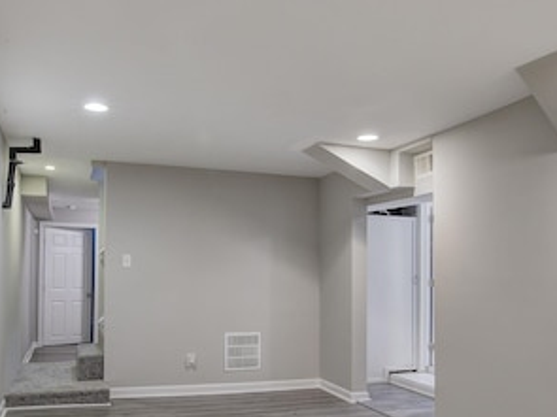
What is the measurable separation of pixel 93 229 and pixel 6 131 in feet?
16.9

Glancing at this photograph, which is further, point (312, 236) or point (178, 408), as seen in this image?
point (312, 236)

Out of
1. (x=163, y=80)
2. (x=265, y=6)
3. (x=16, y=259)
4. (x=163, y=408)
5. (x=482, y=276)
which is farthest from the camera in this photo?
(x=16, y=259)

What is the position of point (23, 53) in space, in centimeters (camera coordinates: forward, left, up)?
(261, 136, 80)

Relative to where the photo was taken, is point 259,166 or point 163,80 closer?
point 163,80

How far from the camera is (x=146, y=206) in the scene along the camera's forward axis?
509 cm

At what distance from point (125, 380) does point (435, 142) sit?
369cm

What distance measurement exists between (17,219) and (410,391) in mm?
4936

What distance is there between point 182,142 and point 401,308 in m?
3.59

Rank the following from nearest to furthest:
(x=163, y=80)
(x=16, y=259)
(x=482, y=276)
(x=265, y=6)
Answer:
(x=265, y=6) → (x=163, y=80) → (x=482, y=276) → (x=16, y=259)

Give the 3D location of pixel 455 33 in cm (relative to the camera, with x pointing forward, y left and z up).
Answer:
(254, -82, 80)

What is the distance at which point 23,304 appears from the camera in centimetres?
644

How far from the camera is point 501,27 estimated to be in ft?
8.17

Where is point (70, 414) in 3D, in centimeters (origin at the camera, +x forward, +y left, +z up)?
(411, 193, -190)

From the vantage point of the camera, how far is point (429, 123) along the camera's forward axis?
3908 mm

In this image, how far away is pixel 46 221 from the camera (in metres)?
8.49

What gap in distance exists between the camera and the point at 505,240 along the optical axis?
3.41 meters

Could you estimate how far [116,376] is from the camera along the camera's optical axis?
4.73 m

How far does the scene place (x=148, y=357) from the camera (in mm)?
4862

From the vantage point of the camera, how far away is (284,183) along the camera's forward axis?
18.9ft

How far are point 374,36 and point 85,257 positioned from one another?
761 cm

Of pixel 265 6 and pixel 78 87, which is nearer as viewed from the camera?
pixel 265 6

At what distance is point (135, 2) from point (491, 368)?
10.3 feet
